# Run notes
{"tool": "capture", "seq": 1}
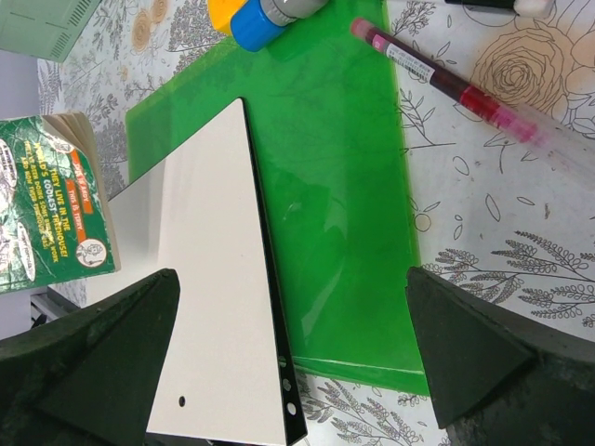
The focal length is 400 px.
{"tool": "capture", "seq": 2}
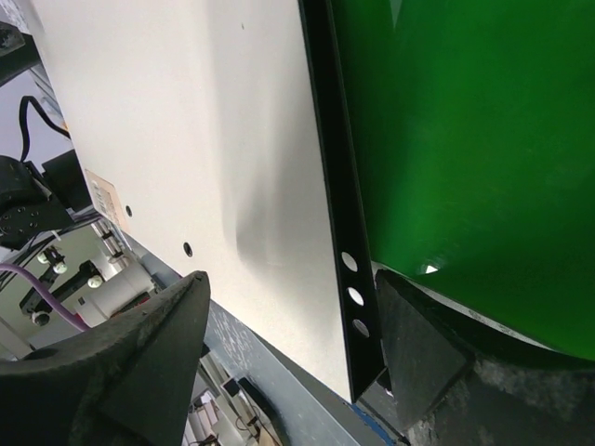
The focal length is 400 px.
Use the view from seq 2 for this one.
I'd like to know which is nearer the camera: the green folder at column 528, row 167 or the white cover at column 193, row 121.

Between the green folder at column 528, row 167 and the white cover at column 193, row 121, the one more in the foreground is the green folder.

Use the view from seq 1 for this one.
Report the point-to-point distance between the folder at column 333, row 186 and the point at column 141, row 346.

Going straight from the folder at column 333, row 186 to the point at column 141, row 346 covers 6.1in.

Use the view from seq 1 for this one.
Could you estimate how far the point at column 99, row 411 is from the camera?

From where the picture was taken, the point at column 99, row 411 is about 3.5in away.

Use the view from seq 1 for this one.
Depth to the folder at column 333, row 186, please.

Along the camera's viewing axis, the folder at column 333, row 186 is 9.6in out.

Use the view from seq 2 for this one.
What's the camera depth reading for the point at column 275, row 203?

The distance from the camera to the point at column 275, row 203 comes out to 5.2in.

